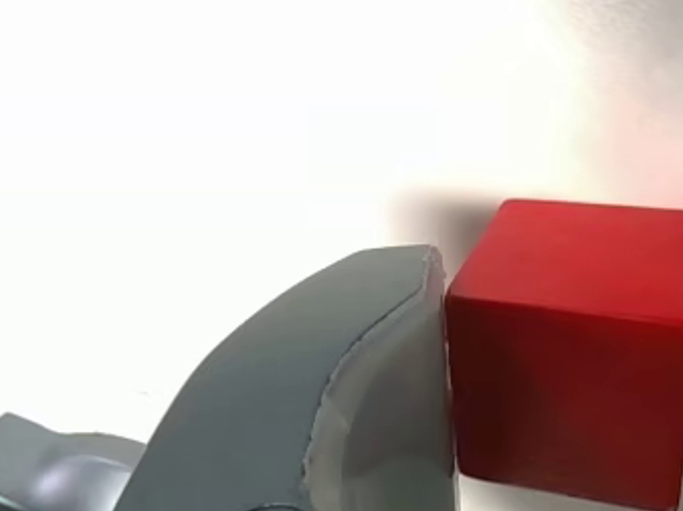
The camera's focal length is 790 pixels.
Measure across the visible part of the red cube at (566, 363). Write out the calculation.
Physical span ≈ 5.4 cm
Endpoints: (551, 489), (587, 204)
Span in pixels = √((587 − 551)² + (489 − 204)²) = 287 px
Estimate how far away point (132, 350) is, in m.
0.222
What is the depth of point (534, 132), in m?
0.151
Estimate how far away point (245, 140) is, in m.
0.173
